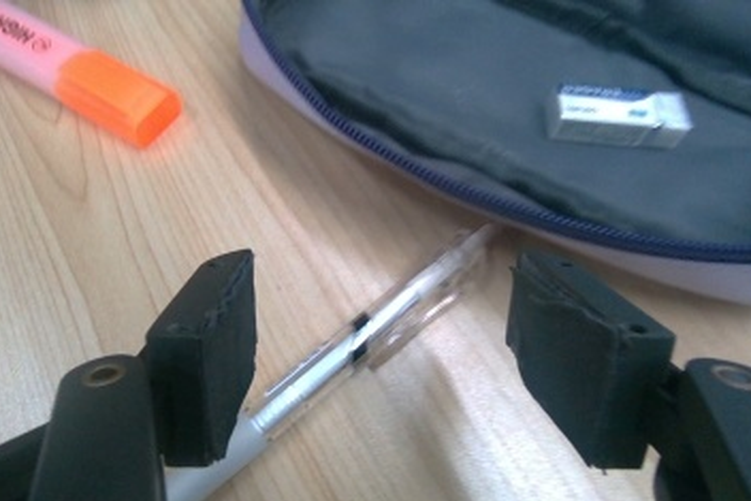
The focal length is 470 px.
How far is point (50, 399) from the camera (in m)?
0.133
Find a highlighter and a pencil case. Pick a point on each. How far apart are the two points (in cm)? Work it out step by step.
Highlighter: pixel (105, 90), depth ≈ 16.6 cm
Pencil case: pixel (427, 79), depth ≈ 17.3 cm
Offset in the image plane ≈ 11.7 cm
Depth offset = 17.3 - 16.6 = 0.7 cm
Distance = √(offset in the image plane² + depth offset²) = √(11.7² + 0.7²) = 11.7 cm
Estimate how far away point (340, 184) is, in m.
0.165
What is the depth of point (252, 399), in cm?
13.2
